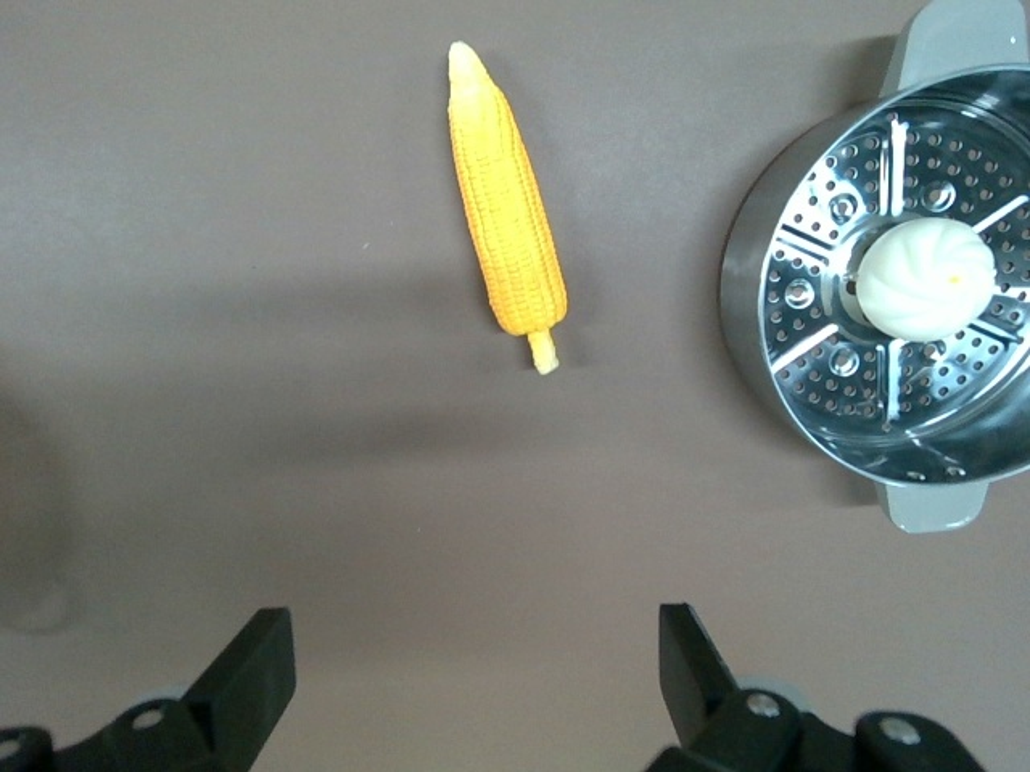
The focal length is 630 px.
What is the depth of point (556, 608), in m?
0.494
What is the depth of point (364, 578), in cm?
49.0
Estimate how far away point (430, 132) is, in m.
0.406
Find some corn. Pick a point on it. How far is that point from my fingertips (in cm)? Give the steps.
Where the fingertips would meet: at (477, 615), depth ≈ 16.4 cm
Corn: at (506, 216), depth ≈ 37.5 cm
Ahead = object depth - fingertip depth = 37.5 - 16.4 = 21.1 cm
Right of the fingertips ≈ 0.3 cm
Down from the fingertips ≈ -16.4 cm
Straight-line distance = √(ahead² + right² + down²) = √(21.1² + 0.3² + (-16.4)²) = 26.7 cm
